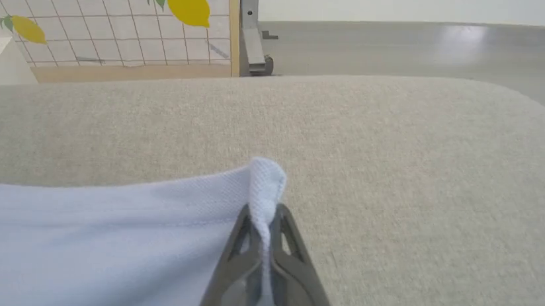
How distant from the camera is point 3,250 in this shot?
14.0 centimetres

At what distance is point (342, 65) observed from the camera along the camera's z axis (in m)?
0.916

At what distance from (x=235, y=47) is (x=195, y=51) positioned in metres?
0.091

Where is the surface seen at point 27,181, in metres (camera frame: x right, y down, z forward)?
(-0.135, 0.015, 0.170)

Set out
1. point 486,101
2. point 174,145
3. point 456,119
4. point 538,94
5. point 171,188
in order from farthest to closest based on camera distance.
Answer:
1. point 538,94
2. point 486,101
3. point 456,119
4. point 174,145
5. point 171,188

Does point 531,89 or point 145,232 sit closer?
point 145,232

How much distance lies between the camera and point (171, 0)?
2.156ft

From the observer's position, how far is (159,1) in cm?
65.6

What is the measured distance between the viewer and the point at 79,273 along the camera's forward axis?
13.2 cm

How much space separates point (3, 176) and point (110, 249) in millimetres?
87

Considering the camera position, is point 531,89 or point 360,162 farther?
point 531,89

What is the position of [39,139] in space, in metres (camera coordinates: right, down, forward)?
(-0.146, -0.009, 0.195)

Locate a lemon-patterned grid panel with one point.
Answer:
(29, 4)

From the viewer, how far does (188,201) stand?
155 mm

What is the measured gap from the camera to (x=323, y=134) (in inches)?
8.59

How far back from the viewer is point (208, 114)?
225mm

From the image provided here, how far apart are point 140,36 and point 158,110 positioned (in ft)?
1.851

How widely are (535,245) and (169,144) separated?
0.211 meters
